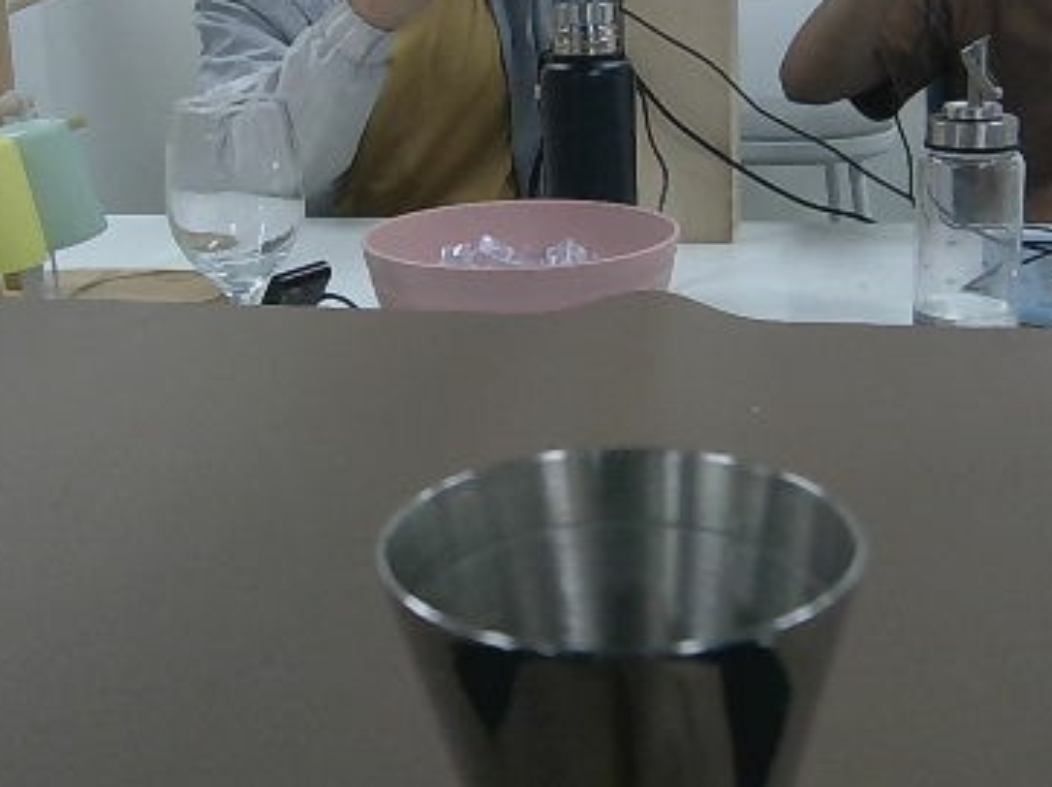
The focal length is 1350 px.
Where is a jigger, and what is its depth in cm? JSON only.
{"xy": [617, 614], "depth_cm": 15.4}
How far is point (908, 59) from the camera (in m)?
1.561
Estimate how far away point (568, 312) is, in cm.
61.4
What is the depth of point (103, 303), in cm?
67.7
